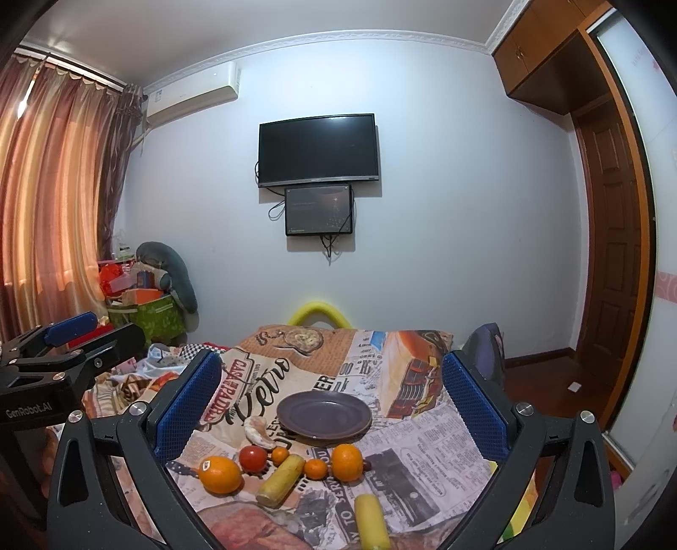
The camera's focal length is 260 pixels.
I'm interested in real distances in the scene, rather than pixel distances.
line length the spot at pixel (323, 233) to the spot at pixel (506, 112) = 1.61 meters
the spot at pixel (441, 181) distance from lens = 1.42 meters
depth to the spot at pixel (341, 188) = 1.42 meters
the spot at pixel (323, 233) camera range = 1.47 meters
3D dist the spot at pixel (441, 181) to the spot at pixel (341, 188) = 0.61 meters
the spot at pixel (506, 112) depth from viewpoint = 1.26 meters
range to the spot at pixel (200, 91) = 1.33 meters
